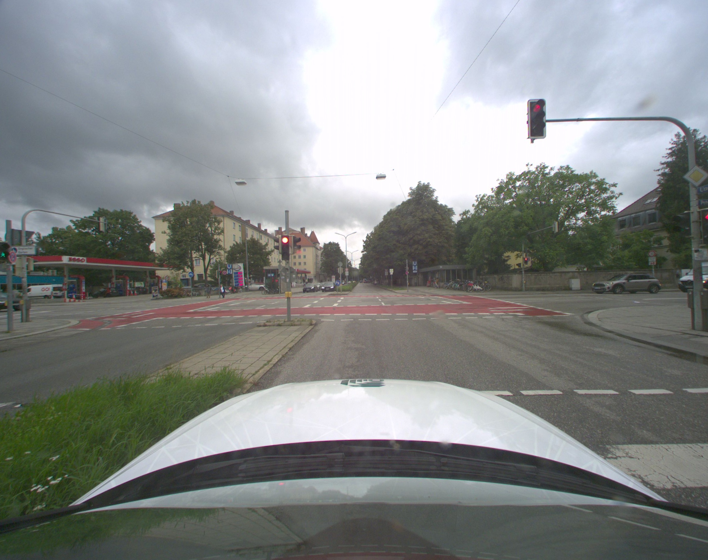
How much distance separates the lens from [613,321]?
28.1 ft

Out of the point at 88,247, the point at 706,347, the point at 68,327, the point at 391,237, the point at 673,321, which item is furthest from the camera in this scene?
the point at 88,247

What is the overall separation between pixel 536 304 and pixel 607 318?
5.19m

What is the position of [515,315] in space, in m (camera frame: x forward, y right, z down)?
(10.41, 6.14, 1.45)

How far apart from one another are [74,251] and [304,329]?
7346 cm

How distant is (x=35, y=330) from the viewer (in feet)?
31.7

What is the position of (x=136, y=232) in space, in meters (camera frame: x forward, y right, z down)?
(63.56, -53.29, -10.76)

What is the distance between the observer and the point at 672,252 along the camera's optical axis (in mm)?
33465

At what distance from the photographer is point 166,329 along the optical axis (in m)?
9.74

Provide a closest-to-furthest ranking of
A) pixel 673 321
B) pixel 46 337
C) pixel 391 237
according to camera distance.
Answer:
pixel 673 321 < pixel 46 337 < pixel 391 237

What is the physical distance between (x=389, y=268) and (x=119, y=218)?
206 feet

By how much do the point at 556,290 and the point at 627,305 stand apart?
13646 millimetres

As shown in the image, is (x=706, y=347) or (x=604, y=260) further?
(x=604, y=260)

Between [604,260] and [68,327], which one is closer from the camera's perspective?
[68,327]

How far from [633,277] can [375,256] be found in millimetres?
32122

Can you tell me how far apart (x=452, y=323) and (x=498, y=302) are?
836cm

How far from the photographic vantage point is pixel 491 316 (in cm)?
1034

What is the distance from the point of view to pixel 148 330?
31.4 ft

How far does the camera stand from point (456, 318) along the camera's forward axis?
10.2 m

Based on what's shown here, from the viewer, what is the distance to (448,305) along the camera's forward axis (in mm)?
14906

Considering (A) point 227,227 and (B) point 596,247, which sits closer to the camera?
(B) point 596,247

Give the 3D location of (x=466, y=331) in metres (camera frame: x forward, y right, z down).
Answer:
(7.68, 3.11, 1.52)

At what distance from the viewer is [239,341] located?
662 cm
